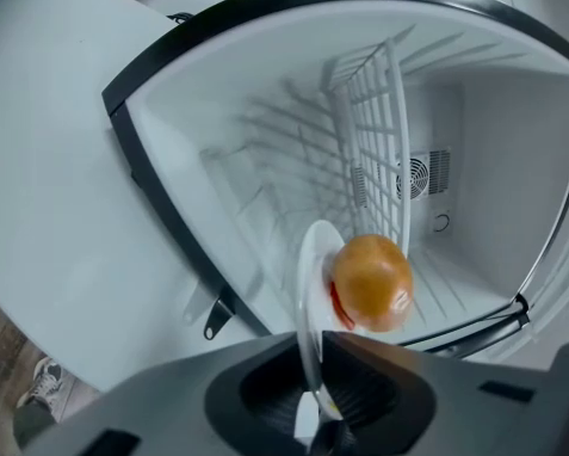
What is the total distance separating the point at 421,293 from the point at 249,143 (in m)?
0.396

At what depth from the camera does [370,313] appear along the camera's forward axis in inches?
4.24

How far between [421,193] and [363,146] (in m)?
0.177

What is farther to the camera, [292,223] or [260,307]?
[292,223]

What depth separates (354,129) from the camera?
0.856ft

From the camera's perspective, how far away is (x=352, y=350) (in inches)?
2.78

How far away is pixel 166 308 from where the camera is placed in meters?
0.142

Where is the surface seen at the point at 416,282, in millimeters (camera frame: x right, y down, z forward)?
(256, 105, 281)

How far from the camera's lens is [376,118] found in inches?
6.01

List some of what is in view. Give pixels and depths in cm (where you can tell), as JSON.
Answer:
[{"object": "plate", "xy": [311, 277]}, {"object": "white wire shelf", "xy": [375, 140]}, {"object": "bun", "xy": [370, 283], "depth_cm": 10.8}]

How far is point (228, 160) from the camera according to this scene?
0.645ft

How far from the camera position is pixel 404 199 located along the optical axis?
139 mm

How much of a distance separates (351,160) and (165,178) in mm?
273

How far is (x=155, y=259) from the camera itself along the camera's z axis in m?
0.148

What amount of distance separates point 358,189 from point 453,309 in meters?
0.283

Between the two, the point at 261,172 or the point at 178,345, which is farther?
the point at 261,172

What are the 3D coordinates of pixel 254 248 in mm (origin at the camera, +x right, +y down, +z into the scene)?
(-34, 24, 208)

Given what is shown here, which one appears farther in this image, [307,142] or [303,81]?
[307,142]
